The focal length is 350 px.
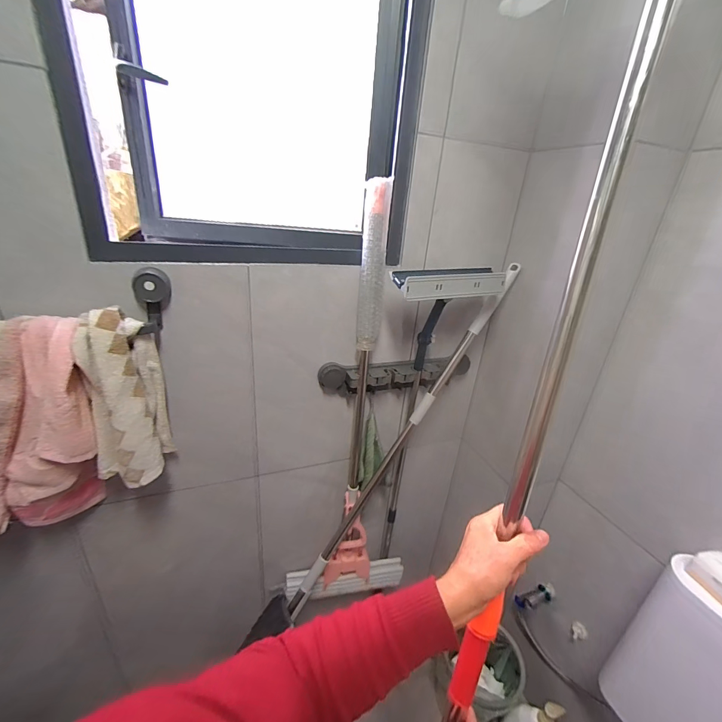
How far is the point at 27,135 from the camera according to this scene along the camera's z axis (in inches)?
25.97

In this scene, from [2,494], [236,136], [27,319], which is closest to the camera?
[27,319]

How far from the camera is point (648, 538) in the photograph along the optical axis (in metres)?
0.847

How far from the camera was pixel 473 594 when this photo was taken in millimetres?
351

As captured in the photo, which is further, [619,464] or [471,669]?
[619,464]

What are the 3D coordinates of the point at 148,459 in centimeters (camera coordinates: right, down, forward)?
(-41.7, 19.4, 69.3)

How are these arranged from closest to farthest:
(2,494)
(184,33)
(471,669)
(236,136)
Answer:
(471,669), (2,494), (184,33), (236,136)

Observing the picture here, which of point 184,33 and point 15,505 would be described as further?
point 184,33

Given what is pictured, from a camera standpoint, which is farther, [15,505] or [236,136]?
[236,136]

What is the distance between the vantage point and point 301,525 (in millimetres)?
1147

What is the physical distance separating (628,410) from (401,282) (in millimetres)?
640

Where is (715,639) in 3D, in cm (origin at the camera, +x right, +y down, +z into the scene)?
(63.1, 49.5, 63.4)

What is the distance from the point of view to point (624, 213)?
0.783 metres

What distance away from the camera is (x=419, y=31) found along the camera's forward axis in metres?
0.685

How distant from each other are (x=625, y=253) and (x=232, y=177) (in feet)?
3.383

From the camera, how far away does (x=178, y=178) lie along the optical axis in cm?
89.0

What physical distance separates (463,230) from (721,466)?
721 mm

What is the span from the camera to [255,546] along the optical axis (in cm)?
109.6

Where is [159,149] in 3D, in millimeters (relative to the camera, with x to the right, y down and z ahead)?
(-476, -499, 830)

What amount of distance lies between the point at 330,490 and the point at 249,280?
2.442 feet

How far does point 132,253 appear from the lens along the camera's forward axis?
0.677 m

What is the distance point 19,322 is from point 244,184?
0.695 metres

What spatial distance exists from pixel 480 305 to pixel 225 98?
87.0 centimetres
